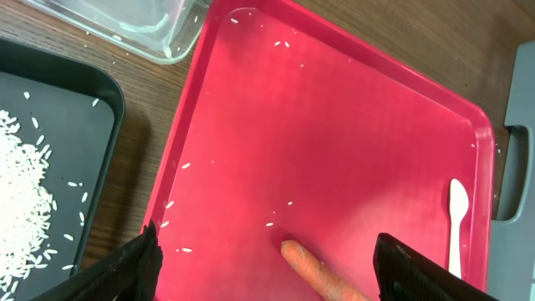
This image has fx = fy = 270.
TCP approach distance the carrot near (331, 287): 92 millimeters.
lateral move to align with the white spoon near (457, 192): 244 millimeters to the right.
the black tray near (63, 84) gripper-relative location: 140 millimeters to the left / 32 millimeters up / 115 millimeters forward.
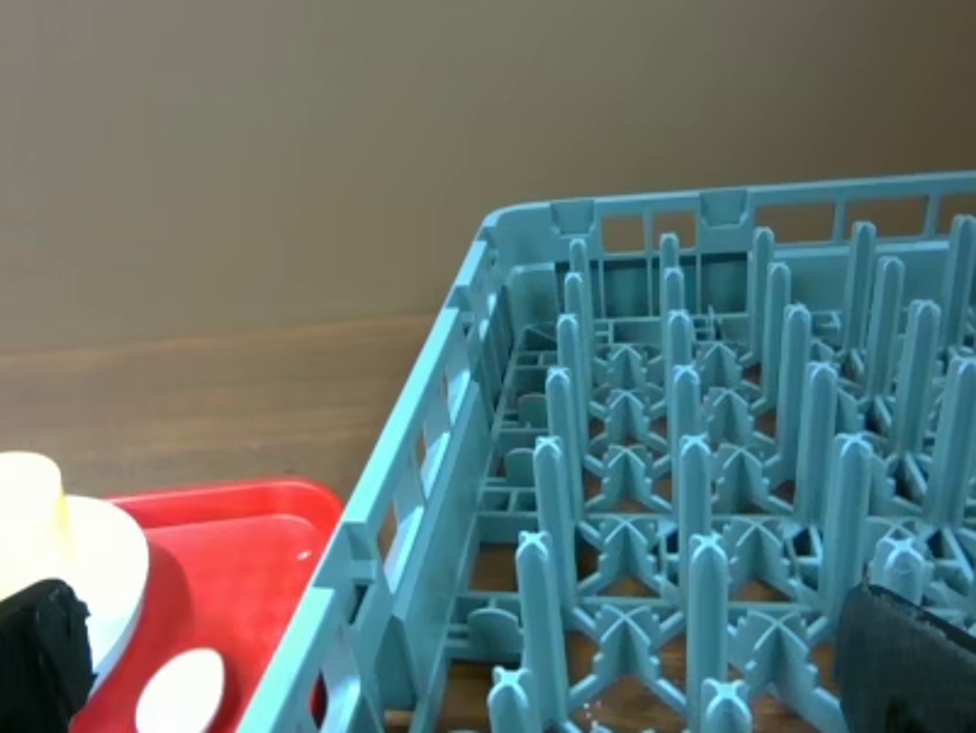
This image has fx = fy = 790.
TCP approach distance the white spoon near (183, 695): 156 millimeters.
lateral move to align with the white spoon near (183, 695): 113 millimeters to the left.
